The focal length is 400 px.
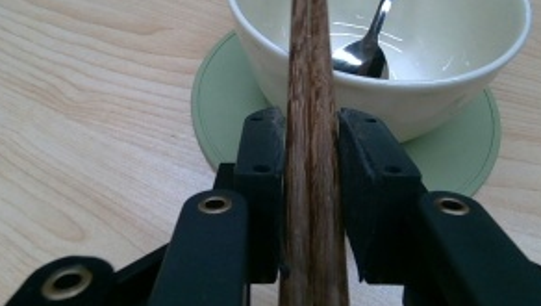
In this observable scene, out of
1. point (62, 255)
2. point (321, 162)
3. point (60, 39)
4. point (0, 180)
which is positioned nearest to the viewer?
point (321, 162)

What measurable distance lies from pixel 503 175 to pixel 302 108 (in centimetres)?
13.5

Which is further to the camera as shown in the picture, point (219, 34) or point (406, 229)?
point (219, 34)

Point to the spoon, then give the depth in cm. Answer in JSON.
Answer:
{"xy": [384, 10], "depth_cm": 19.1}

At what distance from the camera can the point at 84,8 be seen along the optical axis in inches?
10.37

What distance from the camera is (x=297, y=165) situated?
3.65 inches

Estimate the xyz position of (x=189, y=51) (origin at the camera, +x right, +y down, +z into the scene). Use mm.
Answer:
(-48, -61, 238)

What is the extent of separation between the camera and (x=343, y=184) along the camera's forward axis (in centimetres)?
9.0

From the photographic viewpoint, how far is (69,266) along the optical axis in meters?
0.063

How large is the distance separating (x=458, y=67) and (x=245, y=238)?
6.48 inches

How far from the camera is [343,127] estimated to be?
0.314 ft

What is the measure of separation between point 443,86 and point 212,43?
6.09 inches

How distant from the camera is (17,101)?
21.5cm

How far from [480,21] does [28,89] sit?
0.232 m

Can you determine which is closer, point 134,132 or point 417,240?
point 417,240

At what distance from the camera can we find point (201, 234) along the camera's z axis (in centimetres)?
6.5

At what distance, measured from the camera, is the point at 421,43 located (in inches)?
8.27

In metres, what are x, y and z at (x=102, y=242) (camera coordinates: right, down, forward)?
(-0.069, 0.036, 0.169)
